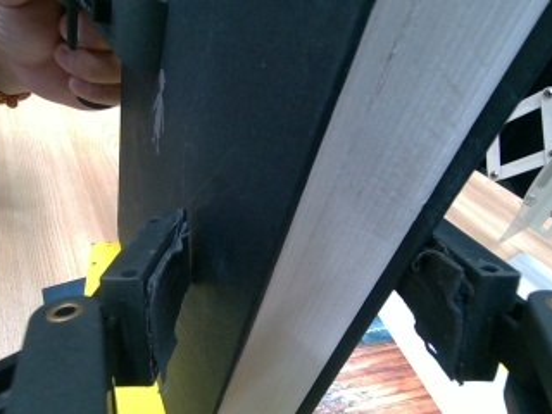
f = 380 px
Q: Which has the larger depth value, the black book at (x=240, y=173) or the point at (x=407, y=366)?
Options: the black book at (x=240, y=173) | the point at (x=407, y=366)
A: the point at (x=407, y=366)
Q: Camera distance of the point at (x=485, y=309)?
Options: 12.1 centimeters | 6.7 centimeters | 39.4 centimeters | 21.8 centimeters
A: 6.7 centimeters
Q: Estimate how far from the lens the point at (x=511, y=137) is.
Options: 190.5 centimeters | 114.3 centimeters
A: 190.5 centimeters
Q: How far into the scene is the point at (x=11, y=295), counting from the camera?
Options: 14.3 centimeters | 24.0 centimeters
A: 24.0 centimeters
Q: which one is more distant the point at (x=242, y=354) or the point at (x=37, y=85)
Options: the point at (x=37, y=85) | the point at (x=242, y=354)
A: the point at (x=37, y=85)
Q: How far from the camera would you say the point at (x=161, y=307) is?
Options: 30.8 centimeters | 7.1 centimeters | 14.8 centimeters | 3.4 centimeters
A: 7.1 centimeters
